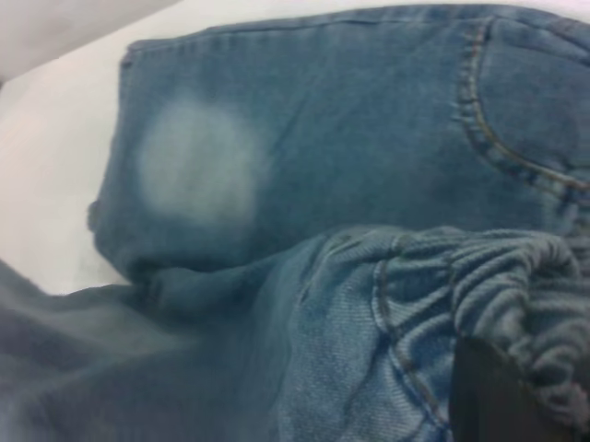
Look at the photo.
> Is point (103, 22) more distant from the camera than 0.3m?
Yes.
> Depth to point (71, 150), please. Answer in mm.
673mm.
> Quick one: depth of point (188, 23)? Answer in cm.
52.8cm.
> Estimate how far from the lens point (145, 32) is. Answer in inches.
23.2in.
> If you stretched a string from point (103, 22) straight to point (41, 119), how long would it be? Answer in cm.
16.6cm.
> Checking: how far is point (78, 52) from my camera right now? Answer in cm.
71.1cm.
